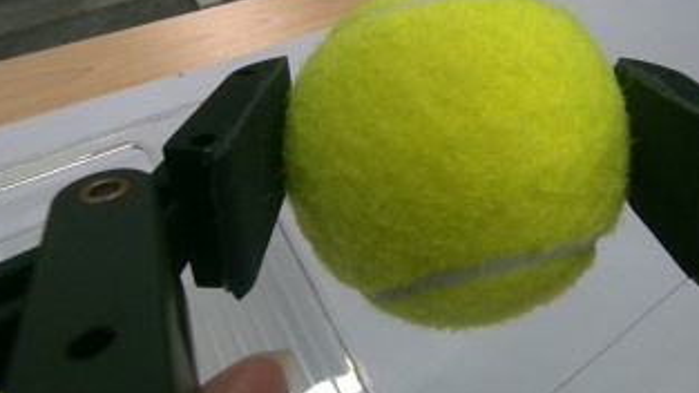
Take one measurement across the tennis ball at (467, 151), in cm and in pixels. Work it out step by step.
Physical span ≈ 6.7 cm
Edge pixels: (286, 151), (628, 151)
Span in the image = 628 - 286 = 342 px
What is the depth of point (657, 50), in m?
0.42
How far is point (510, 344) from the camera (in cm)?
23.7
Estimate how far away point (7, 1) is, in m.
1.44
